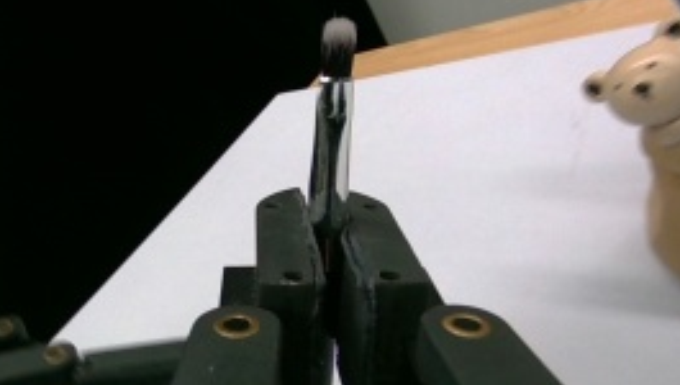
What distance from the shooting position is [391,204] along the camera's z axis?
36.9 centimetres

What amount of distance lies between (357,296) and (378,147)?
355mm

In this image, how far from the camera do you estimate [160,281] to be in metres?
0.443

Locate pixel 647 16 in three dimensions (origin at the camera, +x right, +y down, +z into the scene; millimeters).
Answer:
(209, -120, 412)

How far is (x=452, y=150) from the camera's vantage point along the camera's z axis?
381 millimetres

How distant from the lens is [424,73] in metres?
0.486

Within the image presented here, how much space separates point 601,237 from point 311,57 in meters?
1.449

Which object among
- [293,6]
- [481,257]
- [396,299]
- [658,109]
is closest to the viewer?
[396,299]

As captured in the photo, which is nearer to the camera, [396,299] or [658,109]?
[396,299]

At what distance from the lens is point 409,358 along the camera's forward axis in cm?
8.0

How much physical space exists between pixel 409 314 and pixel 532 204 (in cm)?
24.6

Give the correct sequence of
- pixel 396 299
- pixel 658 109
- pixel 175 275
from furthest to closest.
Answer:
pixel 175 275 > pixel 658 109 > pixel 396 299

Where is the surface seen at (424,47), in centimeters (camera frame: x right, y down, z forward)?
(8.3, -14.5, 57.7)

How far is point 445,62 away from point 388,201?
20.5 centimetres

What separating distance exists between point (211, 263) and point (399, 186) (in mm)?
157

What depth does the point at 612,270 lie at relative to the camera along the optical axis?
253mm

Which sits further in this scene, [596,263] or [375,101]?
[375,101]

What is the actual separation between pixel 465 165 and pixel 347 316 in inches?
11.21

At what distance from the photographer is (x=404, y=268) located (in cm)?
8.3

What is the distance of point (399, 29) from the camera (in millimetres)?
1718

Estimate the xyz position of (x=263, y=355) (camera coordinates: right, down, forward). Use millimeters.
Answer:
(-9, 19, 65)

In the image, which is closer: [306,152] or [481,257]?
[481,257]

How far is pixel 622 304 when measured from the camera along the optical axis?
0.239 m
